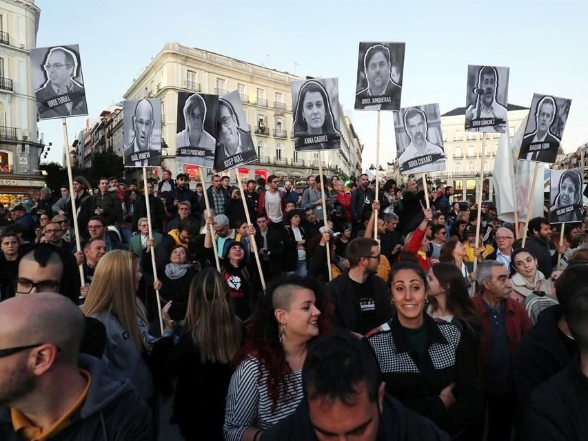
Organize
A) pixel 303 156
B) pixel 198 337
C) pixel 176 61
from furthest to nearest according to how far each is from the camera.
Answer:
pixel 303 156, pixel 176 61, pixel 198 337

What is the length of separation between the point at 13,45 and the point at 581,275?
42.2 m

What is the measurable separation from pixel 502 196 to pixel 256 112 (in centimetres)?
5131

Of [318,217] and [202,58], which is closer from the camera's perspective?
[318,217]

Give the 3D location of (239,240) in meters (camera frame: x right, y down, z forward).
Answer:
(-0.92, 0.33, 7.12)

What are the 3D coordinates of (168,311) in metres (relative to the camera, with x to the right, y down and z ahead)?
(-1.63, 1.17, 5.48)

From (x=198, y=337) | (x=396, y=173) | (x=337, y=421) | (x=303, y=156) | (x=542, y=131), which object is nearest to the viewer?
(x=337, y=421)

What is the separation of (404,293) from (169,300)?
404 cm

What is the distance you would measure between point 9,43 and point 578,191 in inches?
1603

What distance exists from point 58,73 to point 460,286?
5.69 metres

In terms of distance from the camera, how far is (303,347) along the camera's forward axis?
8.59 feet

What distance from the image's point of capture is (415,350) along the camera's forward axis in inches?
101

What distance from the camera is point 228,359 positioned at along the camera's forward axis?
2.93 meters

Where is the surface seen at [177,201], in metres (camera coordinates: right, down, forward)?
(-2.95, -0.48, 10.69)

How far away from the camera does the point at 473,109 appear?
22.4ft

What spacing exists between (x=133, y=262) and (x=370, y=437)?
2261 millimetres

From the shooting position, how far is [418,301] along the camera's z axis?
8.71 feet

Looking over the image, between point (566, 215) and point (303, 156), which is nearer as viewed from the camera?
point (566, 215)

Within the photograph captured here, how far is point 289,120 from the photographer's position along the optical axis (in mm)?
59872

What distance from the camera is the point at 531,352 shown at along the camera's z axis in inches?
101

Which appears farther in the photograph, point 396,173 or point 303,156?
point 303,156

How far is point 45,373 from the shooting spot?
1.55 m

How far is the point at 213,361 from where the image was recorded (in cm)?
290
